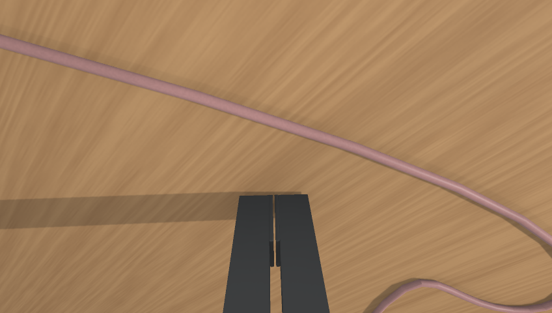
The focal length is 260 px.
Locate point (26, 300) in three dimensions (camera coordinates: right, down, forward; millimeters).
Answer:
(-149, 85, 152)

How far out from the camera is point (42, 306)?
156mm

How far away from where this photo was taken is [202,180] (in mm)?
99

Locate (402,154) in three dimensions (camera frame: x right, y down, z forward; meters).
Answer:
(0.045, -0.001, 0.091)

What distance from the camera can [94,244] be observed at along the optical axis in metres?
0.121

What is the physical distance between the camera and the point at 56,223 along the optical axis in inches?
4.47

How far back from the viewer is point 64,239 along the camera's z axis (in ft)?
0.393

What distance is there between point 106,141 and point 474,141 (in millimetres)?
127

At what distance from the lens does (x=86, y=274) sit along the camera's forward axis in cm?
13.6

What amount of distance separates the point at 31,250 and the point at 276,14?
156 millimetres

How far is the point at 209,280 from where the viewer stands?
0.450 ft

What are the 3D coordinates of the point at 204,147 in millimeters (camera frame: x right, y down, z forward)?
(-25, -3, 90)

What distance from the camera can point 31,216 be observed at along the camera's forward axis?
0.365ft

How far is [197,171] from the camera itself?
9.6 cm

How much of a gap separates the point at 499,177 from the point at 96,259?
18.2cm
